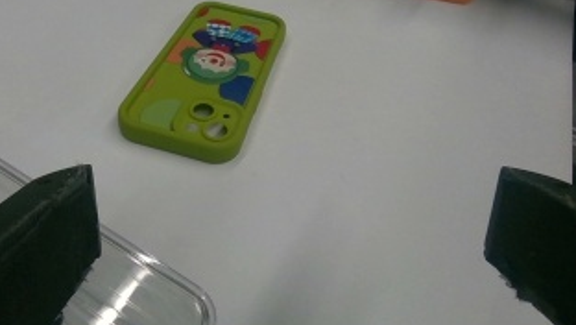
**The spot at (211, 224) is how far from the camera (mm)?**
about 205 millimetres

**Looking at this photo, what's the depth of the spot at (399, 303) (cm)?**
about 19.7 centimetres

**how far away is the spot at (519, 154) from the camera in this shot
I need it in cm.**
about 27.8 centimetres

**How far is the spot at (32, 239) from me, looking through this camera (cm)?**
about 6.1 centimetres

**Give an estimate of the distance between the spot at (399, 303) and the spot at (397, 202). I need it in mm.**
about 60 millimetres

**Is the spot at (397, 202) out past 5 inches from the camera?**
yes

